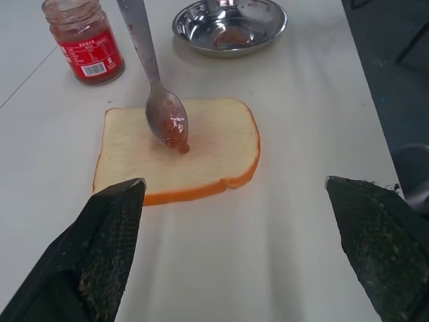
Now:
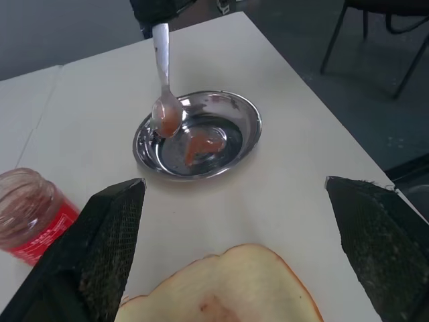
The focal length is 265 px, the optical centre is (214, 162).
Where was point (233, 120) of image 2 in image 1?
[263, 23]
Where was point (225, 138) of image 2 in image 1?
[251, 38]
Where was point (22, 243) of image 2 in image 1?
[73, 42]
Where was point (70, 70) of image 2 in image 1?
out of view
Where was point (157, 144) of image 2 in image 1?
[193, 27]
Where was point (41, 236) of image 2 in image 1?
[87, 42]
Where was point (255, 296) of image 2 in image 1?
[220, 124]
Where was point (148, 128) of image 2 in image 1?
[191, 11]
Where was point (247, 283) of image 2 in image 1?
[218, 117]
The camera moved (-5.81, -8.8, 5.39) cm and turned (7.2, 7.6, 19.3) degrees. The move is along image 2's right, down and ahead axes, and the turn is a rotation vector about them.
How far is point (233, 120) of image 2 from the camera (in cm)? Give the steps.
Match in image 1: (263, 23)
Lens distortion: small
Corrected for the turn = (263, 23) rotated by (-7.2, -7.6, -19.3) degrees = (186, 61)
Disparity in y = 61 − 120 = -59 px
Pixels from centre = 61 − 162 = -101 px
Depth = (focal length × move down − pixels from centre × move ahead) ÷ disparity = (265 × (-8.8) − (-101) × 5.39) ÷ (-59) = (-2332 − (-544.39)) ÷ (-59) = -1787.61 ÷ (-59) = 30.3 cm
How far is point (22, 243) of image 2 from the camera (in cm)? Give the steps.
Match in image 1: (73, 42)
Lens distortion: small
Corrected for the turn = (73, 42) rotated by (-7.2, -7.6, -19.3) degrees = (2, 132)
Disparity in y = 132 − 243 = -111 px
Pixels from centre = 132 − 162 = -30 px
Depth = (focal length × move down − pixels from centre × move ahead) ÷ disparity = (265 × (-8.8) − (-30) × 5.39) ÷ (-111) = (-2332 − (-161.7)) ÷ (-111) = -2170.3 ÷ (-111) = 19.6 cm
